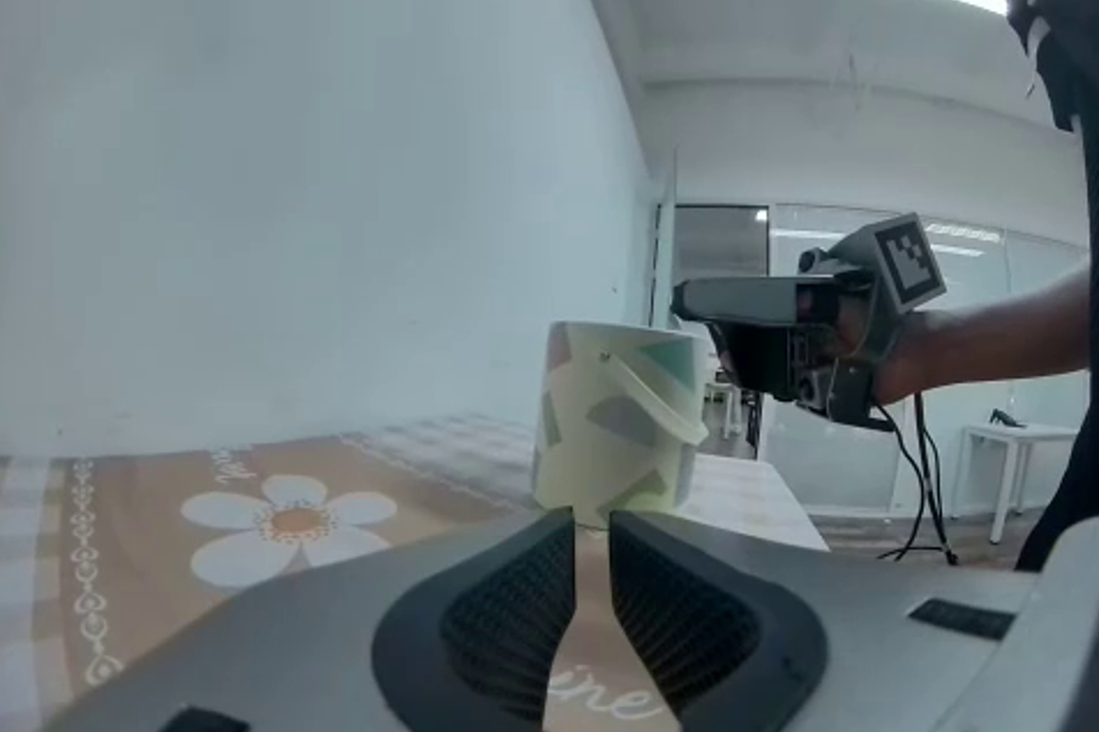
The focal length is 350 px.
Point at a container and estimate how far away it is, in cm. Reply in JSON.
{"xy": [615, 426], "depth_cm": 29.9}
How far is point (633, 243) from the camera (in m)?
2.321
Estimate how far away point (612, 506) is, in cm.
29.2
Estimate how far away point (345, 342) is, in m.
0.439
